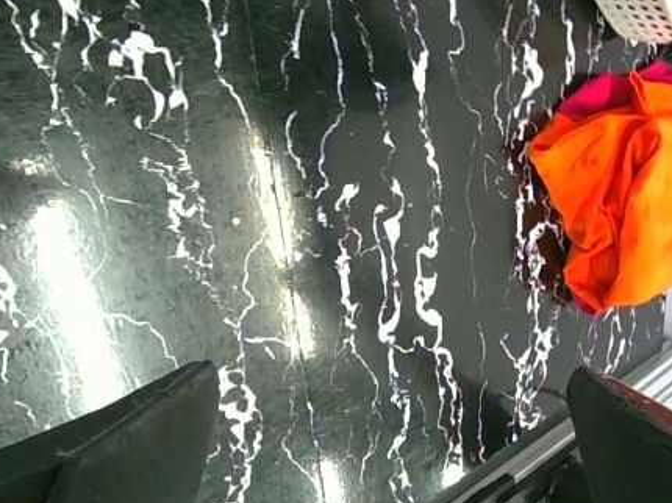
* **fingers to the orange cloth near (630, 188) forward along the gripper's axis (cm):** 33.7
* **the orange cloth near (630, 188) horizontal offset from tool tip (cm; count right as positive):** 19.8
